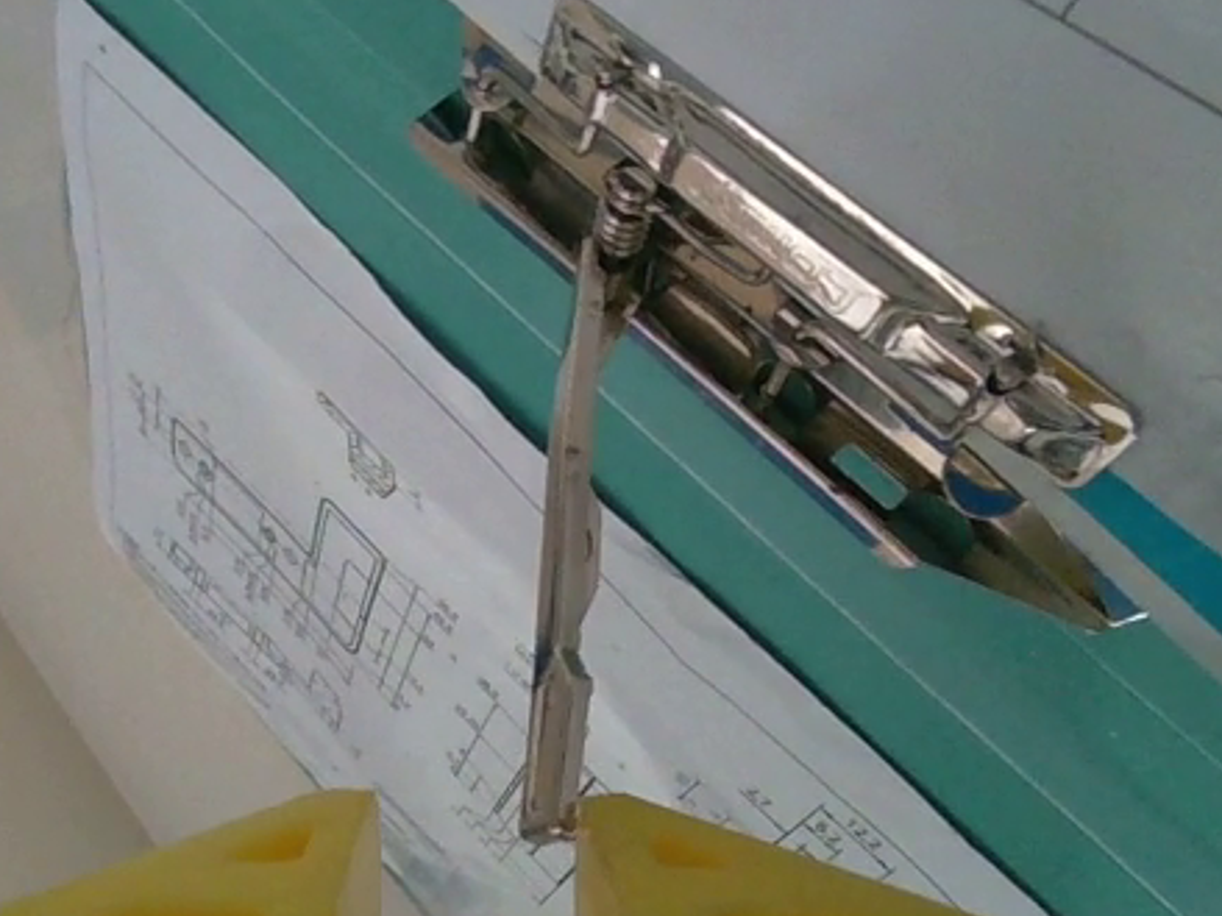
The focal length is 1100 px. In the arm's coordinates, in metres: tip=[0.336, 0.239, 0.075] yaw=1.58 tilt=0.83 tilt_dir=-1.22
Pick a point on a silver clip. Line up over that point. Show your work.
Silver clip: at (778, 285)
Going straight down, the gripper lands at: (870, 496)
Offset right in the picture: about -0.017 m
Offset up in the picture: about 0.021 m
Picture right, in the arm's axes = (cos(yaw), sin(yaw)) = (cos(1.58), sin(1.58)) = (-0.009, 1.000)
Picture up, in the arm's axes = (-sin(yaw), cos(yaw)) = (-1.000, -0.009)
Move = offset right * picture right + offset up * picture up = -0.017 * (-0.009, 1.000) + 0.021 * (-1.000, -0.009) = (-0.021, -0.017) m
Goal = tip + move = (0.336, 0.239) + (-0.021, -0.017) = (0.315, 0.222) m
Distance to move = sqrt((-0.021)^2 + (-0.017)^2) = 0.027 m
Lined up to begin with (within 0.02 m)? 0.027 >= 0.02, so no
